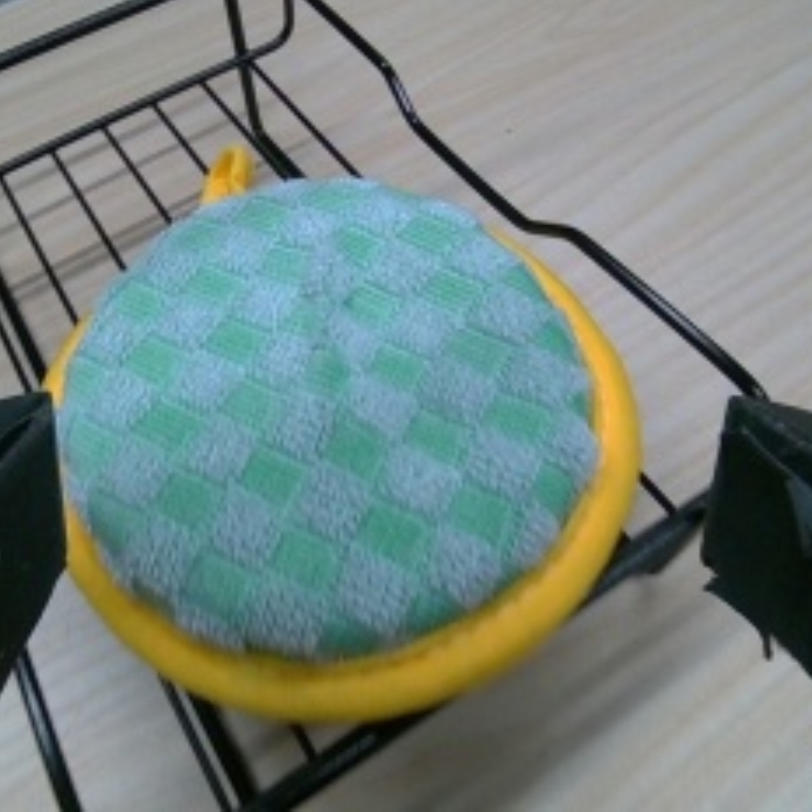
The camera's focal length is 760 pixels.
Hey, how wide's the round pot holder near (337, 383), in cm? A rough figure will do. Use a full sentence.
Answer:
The round pot holder near (337, 383) is roughly 11 cm across.
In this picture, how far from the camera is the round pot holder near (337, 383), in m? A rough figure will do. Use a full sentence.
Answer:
Along the camera's viewing axis, the round pot holder near (337, 383) is 0.14 m out.
